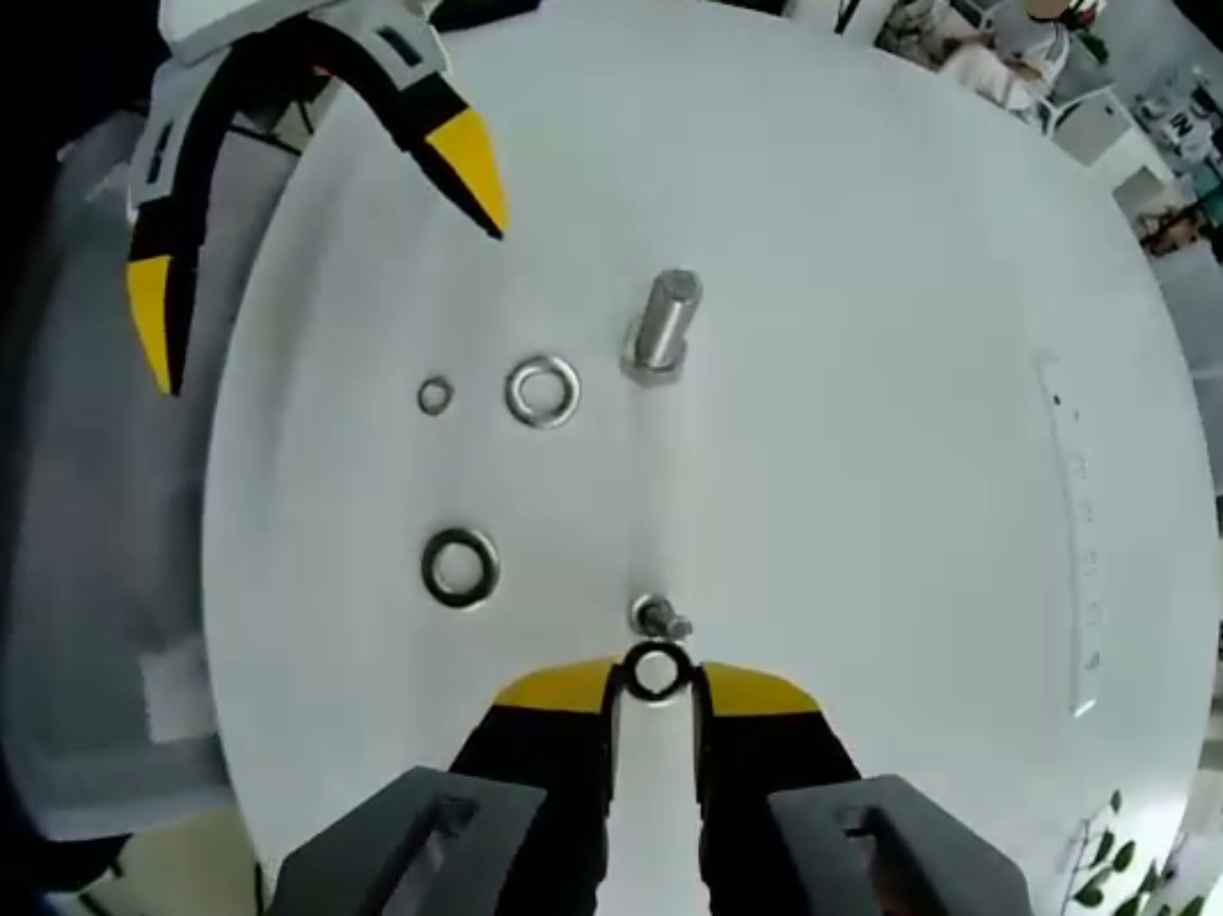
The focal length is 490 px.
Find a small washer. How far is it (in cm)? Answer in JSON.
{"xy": [546, 362], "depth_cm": 22.8}
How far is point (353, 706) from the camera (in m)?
0.176
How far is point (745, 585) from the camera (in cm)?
21.6
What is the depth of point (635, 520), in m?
0.217
